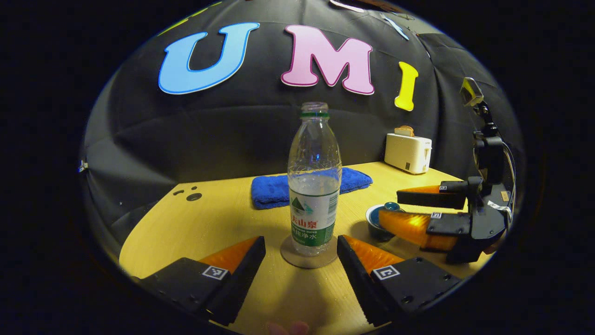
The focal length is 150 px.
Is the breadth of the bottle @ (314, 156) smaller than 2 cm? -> Nope.
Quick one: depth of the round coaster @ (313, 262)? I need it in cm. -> 16.1 cm.
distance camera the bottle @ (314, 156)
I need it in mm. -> 123 mm.
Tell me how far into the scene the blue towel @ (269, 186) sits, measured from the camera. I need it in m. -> 0.340 m.
